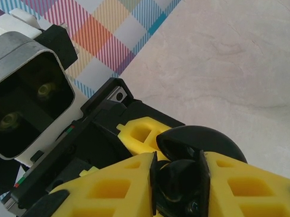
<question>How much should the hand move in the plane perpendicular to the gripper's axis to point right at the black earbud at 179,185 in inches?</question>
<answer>right: 0.0 in / down: 0.3 in</answer>
